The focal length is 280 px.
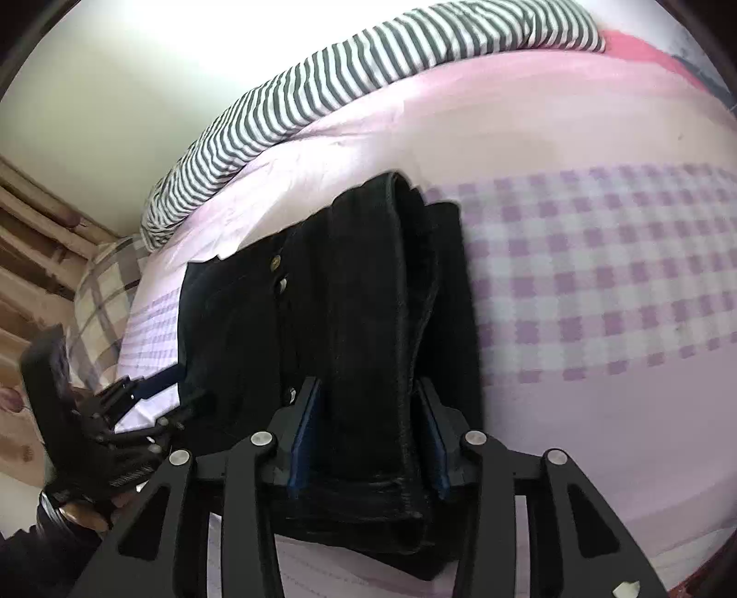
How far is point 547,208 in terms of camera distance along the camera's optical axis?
5.60 inches

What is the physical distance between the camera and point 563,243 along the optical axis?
13.1cm

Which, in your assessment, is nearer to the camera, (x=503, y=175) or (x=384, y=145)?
(x=503, y=175)

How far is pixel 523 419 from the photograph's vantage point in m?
0.114

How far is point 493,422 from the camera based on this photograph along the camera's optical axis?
0.120 m

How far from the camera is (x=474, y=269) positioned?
15.5 cm

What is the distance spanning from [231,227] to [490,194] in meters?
0.328

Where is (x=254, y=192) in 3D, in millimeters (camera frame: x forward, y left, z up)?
(352, 159, 168)

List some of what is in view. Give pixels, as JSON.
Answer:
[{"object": "wooden headboard", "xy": [32, 221]}, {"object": "pants", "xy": [377, 322]}, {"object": "plaid pillow", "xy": [101, 295]}]

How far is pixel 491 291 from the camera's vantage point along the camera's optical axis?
14.5 cm

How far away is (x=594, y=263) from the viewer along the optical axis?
0.386ft

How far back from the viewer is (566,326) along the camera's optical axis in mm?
118

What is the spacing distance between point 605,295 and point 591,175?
0.296 feet

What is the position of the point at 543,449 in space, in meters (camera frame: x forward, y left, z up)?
(0.103, -0.083, -0.064)

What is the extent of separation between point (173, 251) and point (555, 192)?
2.029 feet

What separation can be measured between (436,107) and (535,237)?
0.191m

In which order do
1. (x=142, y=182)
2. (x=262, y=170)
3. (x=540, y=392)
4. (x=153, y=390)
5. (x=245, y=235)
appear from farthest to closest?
(x=142, y=182) → (x=262, y=170) → (x=245, y=235) → (x=153, y=390) → (x=540, y=392)

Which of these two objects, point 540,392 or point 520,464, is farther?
point 540,392
